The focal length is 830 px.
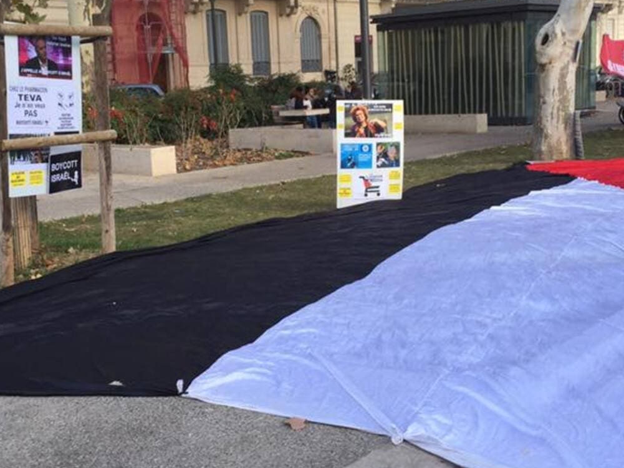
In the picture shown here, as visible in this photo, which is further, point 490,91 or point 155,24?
point 155,24

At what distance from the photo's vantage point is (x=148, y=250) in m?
7.30

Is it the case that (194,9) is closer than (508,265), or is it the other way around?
(508,265)

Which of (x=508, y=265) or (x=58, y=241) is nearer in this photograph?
(x=508, y=265)

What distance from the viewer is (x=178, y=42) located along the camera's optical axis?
3503cm

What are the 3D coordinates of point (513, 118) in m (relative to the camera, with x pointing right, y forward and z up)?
(5.26, 21.46, 3.03)

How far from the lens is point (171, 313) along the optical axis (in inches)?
217

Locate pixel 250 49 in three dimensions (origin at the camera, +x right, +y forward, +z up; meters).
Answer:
(-2.83, 38.08, 8.55)

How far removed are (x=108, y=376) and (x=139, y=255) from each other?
2484 millimetres

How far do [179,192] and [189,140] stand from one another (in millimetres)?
4897

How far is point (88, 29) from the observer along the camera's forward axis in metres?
6.76

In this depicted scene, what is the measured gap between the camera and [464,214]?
7.54m

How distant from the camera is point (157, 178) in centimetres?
1392

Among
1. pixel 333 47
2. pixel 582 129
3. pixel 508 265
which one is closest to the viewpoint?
pixel 508 265

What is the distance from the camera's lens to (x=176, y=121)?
1712 centimetres

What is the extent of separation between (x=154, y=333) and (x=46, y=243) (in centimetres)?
356

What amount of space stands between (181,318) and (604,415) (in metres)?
2.73

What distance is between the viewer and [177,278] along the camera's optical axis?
626 cm

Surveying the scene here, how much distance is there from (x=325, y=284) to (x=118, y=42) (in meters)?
30.4

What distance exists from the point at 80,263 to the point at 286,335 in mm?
2625

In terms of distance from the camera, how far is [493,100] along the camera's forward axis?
2164 centimetres

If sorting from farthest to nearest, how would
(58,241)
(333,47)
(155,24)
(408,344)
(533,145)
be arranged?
(333,47)
(155,24)
(533,145)
(58,241)
(408,344)

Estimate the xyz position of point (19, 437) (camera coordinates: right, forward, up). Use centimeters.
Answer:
(-143, 410, -99)
